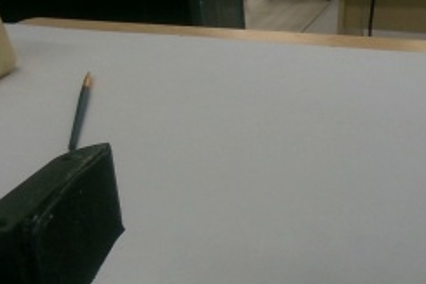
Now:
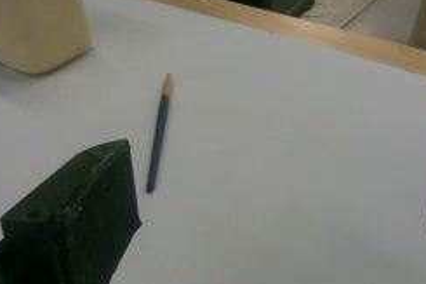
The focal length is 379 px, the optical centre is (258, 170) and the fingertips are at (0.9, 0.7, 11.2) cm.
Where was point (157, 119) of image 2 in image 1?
[76, 110]
